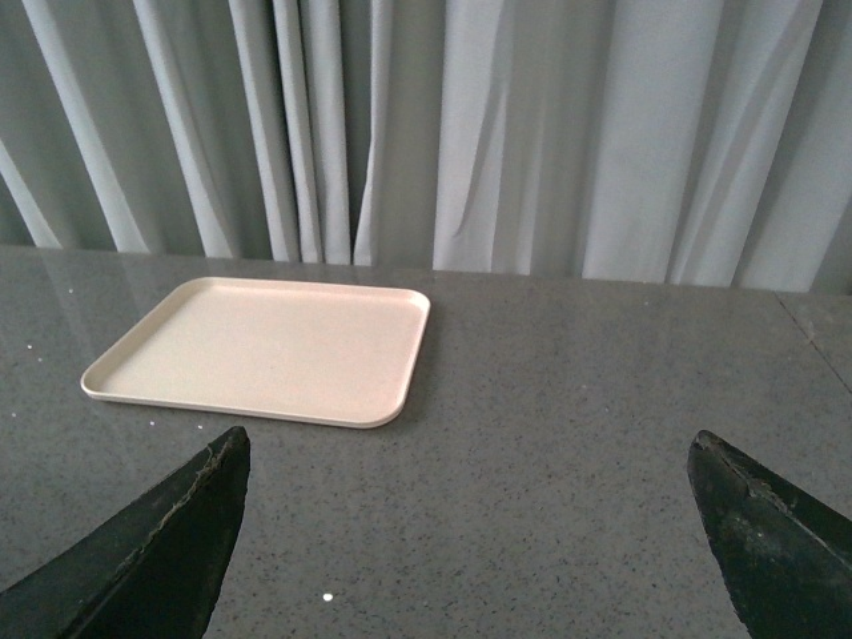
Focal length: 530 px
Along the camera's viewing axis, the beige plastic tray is 544mm out.
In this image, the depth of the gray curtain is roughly 548mm.
